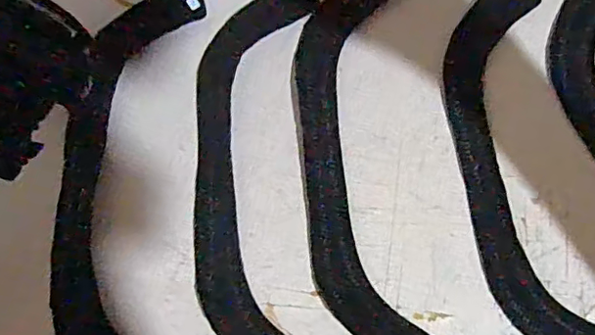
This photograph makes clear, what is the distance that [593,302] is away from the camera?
0.26 metres

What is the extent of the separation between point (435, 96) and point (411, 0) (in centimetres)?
5.6

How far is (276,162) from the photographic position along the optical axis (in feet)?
0.93

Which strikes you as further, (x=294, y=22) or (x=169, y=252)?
(x=294, y=22)

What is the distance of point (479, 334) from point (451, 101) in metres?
0.12

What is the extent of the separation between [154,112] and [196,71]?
31 mm

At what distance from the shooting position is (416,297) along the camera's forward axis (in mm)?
261

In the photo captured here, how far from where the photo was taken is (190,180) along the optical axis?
0.918 ft

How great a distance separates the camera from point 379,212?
0.895 ft

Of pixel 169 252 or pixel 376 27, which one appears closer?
pixel 169 252

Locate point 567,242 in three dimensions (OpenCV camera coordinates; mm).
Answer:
(137, 38, 266)

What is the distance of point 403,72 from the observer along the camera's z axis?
0.960ft

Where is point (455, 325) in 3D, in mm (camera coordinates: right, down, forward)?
(76, 76, 257)

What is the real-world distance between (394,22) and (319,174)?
9.5 centimetres

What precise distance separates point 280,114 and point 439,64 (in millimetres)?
89

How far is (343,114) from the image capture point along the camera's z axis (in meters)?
0.29

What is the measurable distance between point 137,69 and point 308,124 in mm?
92

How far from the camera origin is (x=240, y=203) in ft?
0.90

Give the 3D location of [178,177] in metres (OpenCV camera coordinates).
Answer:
(-0.058, 0.005, 0.280)

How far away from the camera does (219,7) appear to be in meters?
0.30
